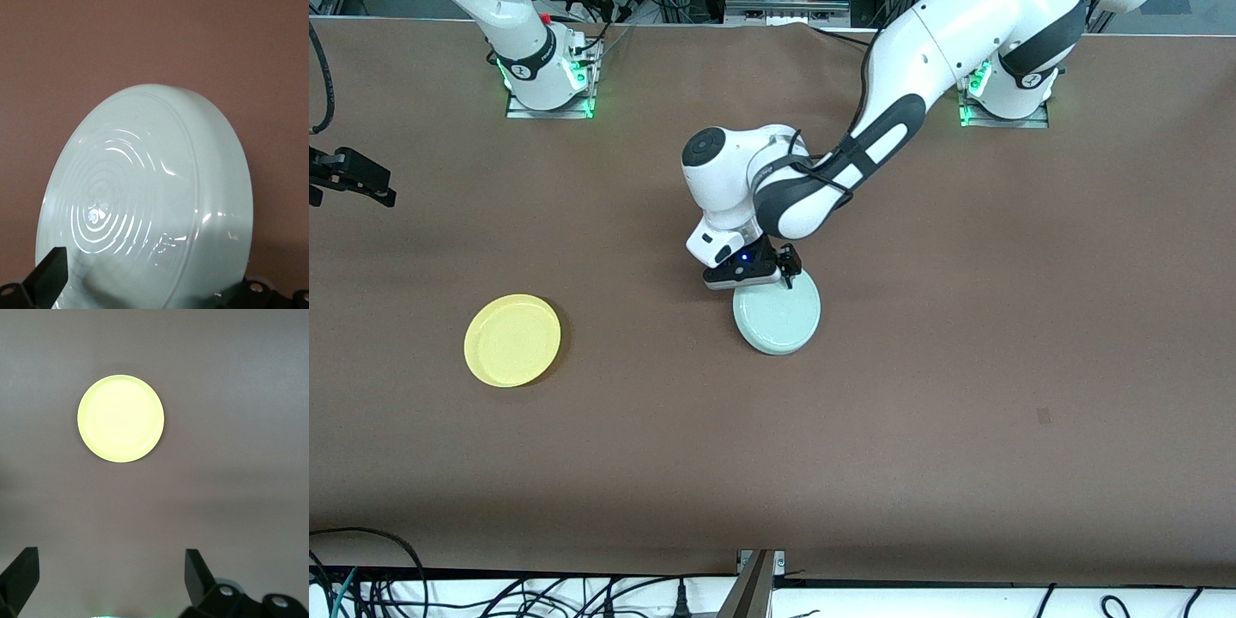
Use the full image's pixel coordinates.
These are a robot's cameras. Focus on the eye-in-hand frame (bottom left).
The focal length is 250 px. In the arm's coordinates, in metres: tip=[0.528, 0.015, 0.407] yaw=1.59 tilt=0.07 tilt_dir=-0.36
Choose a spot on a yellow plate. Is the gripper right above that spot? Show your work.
Yellow plate: pixel (120, 418)
Spot straight below the gripper: (128, 459)
Error right in the image ≈ -0.018 m
Error up in the image ≈ 0.089 m
Image right, in the arm's axes = (cos(yaw), sin(yaw)) = (cos(1.59), sin(1.59)) = (-0.019, 1.000)
Image up, in the arm's axes = (-sin(yaw), cos(yaw)) = (-1.000, -0.019)
Move = error right × image right + error up × image up = -0.018 × (-0.019, 1.000) + 0.089 × (-1.000, -0.019) = (-0.089, -0.020) m
Target = tip + move = (0.528, 0.015) + (-0.089, -0.020) = (0.439, -0.005) m
Length of the move = √((-0.089)² + (-0.020)²) = 0.091 m
Lined up (within 0.02 m)? 0.091 ≥ 0.02, so no
